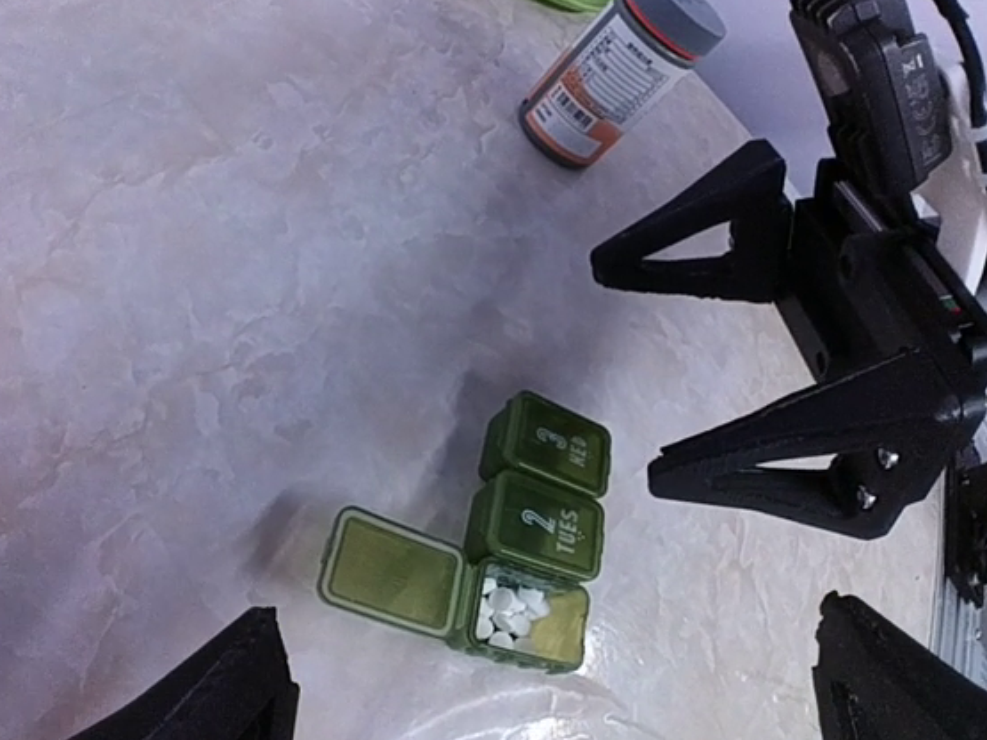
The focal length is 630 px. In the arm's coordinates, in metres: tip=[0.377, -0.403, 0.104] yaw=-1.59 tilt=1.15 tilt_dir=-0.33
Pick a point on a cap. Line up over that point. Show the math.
Cap: at (667, 4)
Going straight down, the gripper lands at: (364, 665)
Gap right in the picture ≈ 0.056 m
Gap up in the picture ≈ 0.249 m
Picture right, in the arm's axes = (cos(yaw), sin(yaw)) = (cos(-1.59), sin(-1.59)) = (-0.019, -1.000)
Picture up, in the arm's axes = (-sin(yaw), cos(yaw)) = (1.000, -0.019)
Move = gap right * picture right + gap up * picture up = 0.056 * (-0.019, -1.000) + 0.249 * (1.000, -0.019) = (0.248, -0.061) m
New position = tip + move = (0.377, -0.403) + (0.248, -0.061) = (0.625, -0.464) m
Distance to move = sqrt(0.248^2 + (-0.061)^2) = 0.255 m
Lined up already (within 0.02 m)? 0.255 >= 0.02, so no
